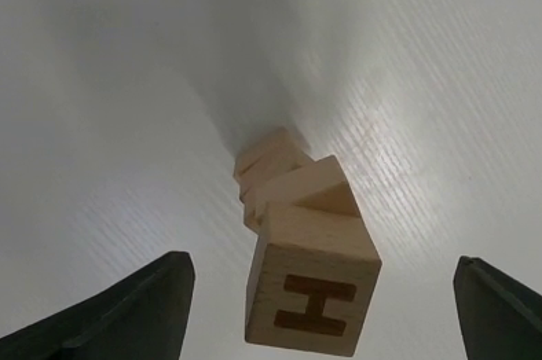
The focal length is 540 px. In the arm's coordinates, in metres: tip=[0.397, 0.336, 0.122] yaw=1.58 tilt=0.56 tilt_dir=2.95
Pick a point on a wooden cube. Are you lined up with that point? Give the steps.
Wooden cube: pixel (317, 260)
Where the gripper would land: (319, 266)
Error right in the image ≈ -0.001 m
Error up in the image ≈ 0.005 m
Image right, in the arm's axes = (cos(yaw), sin(yaw)) = (cos(1.58), sin(1.58)) = (-0.009, 1.000)
Image up, in the arm's axes = (-sin(yaw), cos(yaw)) = (-1.000, -0.009)
Move = error right × image right + error up × image up = -0.001 × (-0.009, 1.000) + 0.005 × (-1.000, -0.009) = (-0.005, -0.001) m
Target = tip + move = (0.397, 0.336) + (-0.005, -0.001) = (0.392, 0.335) m
Length of the move = √((-0.005)² + (-0.001)²) = 0.005 m
Lined up (within 0.02 m)? 0.005 < 0.02, so yes
